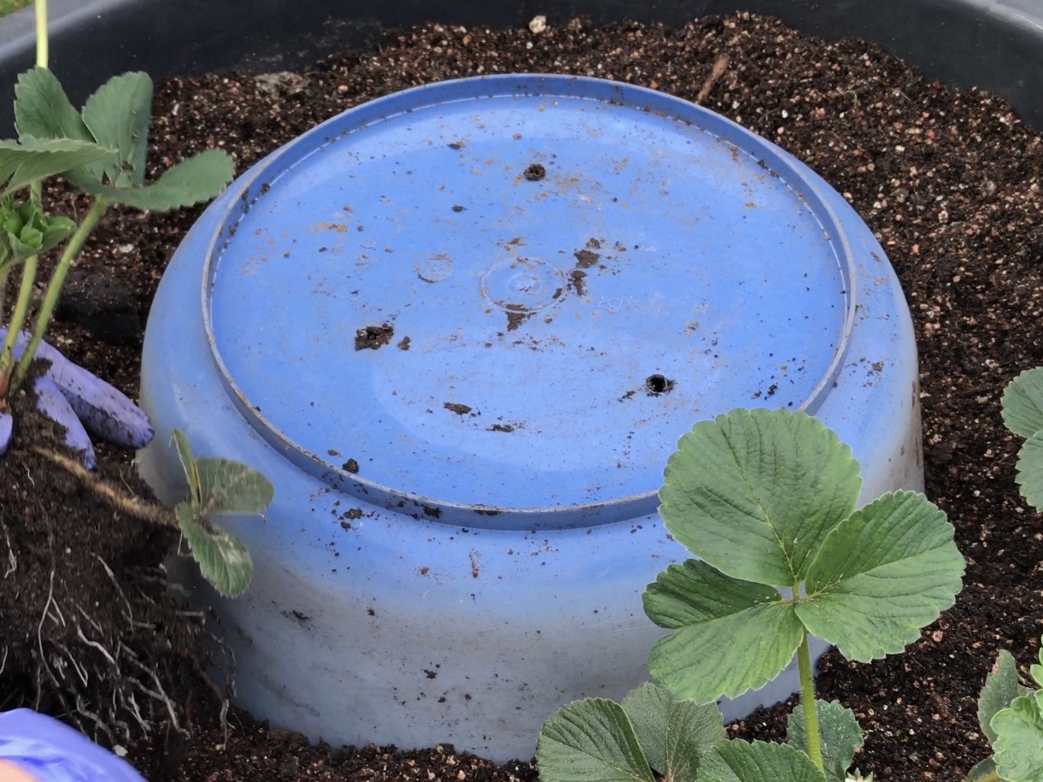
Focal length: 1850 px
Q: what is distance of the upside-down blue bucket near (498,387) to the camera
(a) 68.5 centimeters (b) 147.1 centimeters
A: (a) 68.5 centimeters
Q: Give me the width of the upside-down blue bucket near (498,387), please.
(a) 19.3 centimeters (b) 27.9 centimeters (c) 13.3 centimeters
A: (b) 27.9 centimeters
